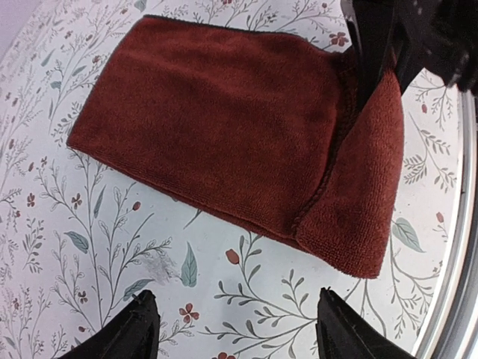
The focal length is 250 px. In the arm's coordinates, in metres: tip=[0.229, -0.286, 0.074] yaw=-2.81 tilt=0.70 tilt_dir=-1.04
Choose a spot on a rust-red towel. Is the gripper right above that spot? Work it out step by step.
Rust-red towel: pixel (237, 123)
Where the gripper would land: (255, 278)
Error right in the picture ≈ -0.009 m
Error up in the picture ≈ 0.105 m
Picture right, in the arm's axes = (cos(yaw), sin(yaw)) = (cos(-2.81), sin(-2.81)) = (-0.946, -0.326)
Picture up, in the arm's axes = (-sin(yaw), cos(yaw)) = (0.326, -0.946)
Move = error right * picture right + error up * picture up = -0.009 * (-0.946, -0.326) + 0.105 * (0.326, -0.946) = (0.043, -0.096) m
Target = tip + move = (0.229, -0.286) + (0.043, -0.096) = (0.272, -0.382) m
Distance to move = sqrt(0.043^2 + (-0.096)^2) = 0.105 m
Lined up (within 0.02 m)? 0.105 >= 0.02, so no
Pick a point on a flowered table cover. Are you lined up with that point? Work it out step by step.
Flowered table cover: pixel (90, 237)
Where the gripper would land: (255, 278)
Error right in the picture ≈ -0.141 m
Error up in the picture ≈ 0.022 m
Picture right, in the arm's axes = (cos(yaw), sin(yaw)) = (cos(-2.81), sin(-2.81)) = (-0.946, -0.326)
Picture up, in the arm's axes = (-sin(yaw), cos(yaw)) = (0.326, -0.946)
Move = error right * picture right + error up * picture up = -0.141 * (-0.946, -0.326) + 0.022 * (0.326, -0.946) = (0.141, 0.025) m
Target = tip + move = (0.229, -0.286) + (0.141, 0.025) = (0.370, -0.261) m
Distance to move = sqrt(0.141^2 + 0.025^2) = 0.143 m
Lined up (within 0.02 m)? 0.143 >= 0.02, so no
